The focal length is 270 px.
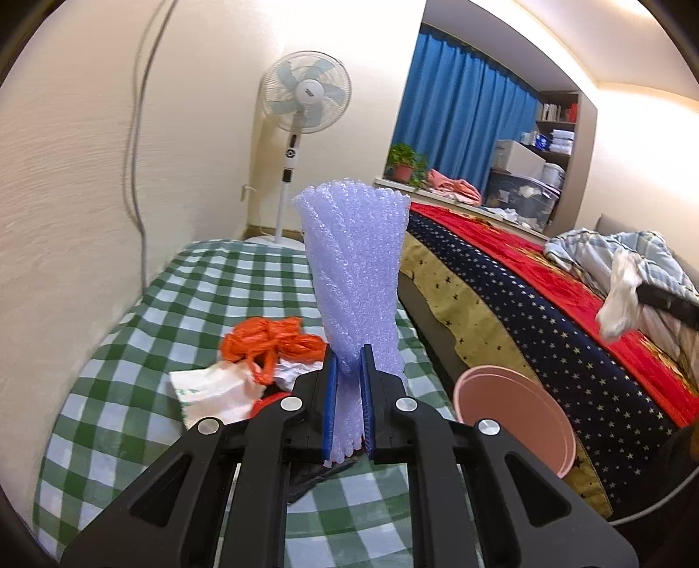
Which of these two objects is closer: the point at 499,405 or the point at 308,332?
the point at 308,332

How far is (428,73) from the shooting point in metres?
1.749

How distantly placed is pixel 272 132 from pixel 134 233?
1283mm

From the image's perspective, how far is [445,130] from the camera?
6.713 ft

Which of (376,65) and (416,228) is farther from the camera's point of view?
(376,65)

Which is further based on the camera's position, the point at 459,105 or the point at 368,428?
the point at 459,105

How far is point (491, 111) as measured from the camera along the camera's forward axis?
1.950 metres

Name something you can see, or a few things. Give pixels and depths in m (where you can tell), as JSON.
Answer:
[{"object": "orange plastic bag", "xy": [273, 341], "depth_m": 0.276}, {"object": "bin", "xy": [515, 415], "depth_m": 0.395}, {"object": "pale purple foam net sleeve", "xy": [354, 262]}, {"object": "green-checked tablecloth", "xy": [183, 297], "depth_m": 0.362}]

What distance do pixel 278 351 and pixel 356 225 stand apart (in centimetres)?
22.7

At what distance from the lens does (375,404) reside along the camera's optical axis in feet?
0.256

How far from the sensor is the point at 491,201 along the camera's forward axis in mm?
2319

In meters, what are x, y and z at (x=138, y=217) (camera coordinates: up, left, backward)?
(0.101, 0.317, -0.302)

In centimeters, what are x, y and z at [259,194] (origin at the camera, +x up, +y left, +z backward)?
(53.4, 53.0, -145.4)

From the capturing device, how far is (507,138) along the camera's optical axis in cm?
212.2

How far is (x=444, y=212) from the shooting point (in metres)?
1.065

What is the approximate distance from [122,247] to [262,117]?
1.283m

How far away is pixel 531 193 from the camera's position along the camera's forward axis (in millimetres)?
1853

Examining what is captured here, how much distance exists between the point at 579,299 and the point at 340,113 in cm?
124.0
